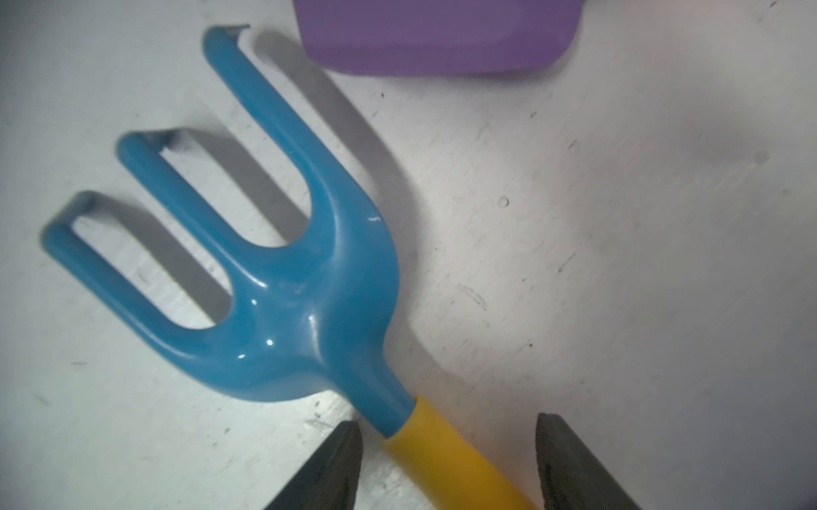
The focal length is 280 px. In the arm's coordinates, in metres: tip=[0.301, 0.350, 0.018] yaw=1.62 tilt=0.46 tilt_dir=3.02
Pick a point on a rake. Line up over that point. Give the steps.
Rake: pixel (287, 287)
Spot straight below the gripper: (431, 428)
Gap right in the picture ≈ -0.039 m
Gap up in the picture ≈ 0.045 m
Picture right, in the arm's axes = (cos(yaw), sin(yaw)) = (cos(1.62), sin(1.62)) = (-0.049, 0.999)
Picture up, in the arm's axes = (-sin(yaw), cos(yaw)) = (-0.999, -0.049)
Move = gap right × picture right + gap up × picture up = -0.039 × (-0.049, 0.999) + 0.045 × (-0.999, -0.049) = (-0.043, -0.041) m
Target = tip + move = (0.301, 0.350) + (-0.043, -0.041) = (0.258, 0.309) m
Length of the move = √((-0.043)² + (-0.041)²) = 0.059 m
Already lined up (within 0.02 m)? 0.059 ≥ 0.02, so no
